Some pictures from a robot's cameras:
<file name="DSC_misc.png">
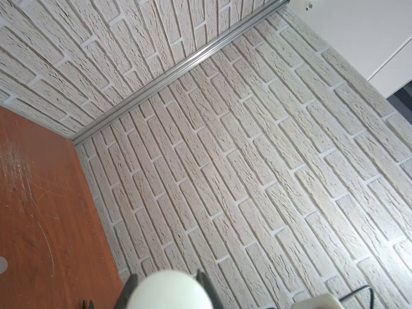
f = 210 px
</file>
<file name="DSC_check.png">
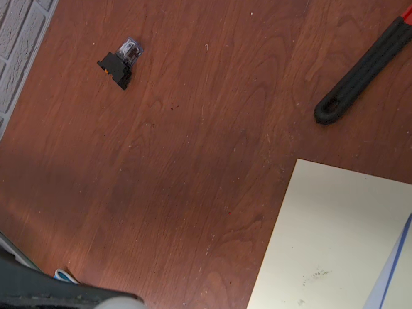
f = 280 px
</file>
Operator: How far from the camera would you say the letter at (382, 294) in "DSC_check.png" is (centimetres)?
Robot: 28.4 centimetres.
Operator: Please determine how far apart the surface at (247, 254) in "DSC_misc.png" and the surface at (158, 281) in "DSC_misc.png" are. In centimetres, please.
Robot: 64.6 centimetres.
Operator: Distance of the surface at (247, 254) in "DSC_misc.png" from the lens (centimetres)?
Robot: 64.7 centimetres.
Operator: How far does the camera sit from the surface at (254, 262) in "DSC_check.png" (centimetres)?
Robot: 31.7 centimetres.
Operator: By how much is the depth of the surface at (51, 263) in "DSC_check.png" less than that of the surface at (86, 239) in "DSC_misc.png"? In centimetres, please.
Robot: 14.5 centimetres.
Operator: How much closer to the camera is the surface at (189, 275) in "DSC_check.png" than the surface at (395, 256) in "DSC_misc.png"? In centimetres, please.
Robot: 29.5 centimetres.
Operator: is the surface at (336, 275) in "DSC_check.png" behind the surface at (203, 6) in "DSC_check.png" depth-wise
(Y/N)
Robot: N.
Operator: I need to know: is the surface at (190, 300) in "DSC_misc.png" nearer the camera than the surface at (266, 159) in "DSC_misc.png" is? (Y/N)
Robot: Y.
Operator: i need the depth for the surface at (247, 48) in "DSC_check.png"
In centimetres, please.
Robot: 39.9 centimetres.
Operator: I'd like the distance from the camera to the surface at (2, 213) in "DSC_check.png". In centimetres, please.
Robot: 46.0 centimetres.
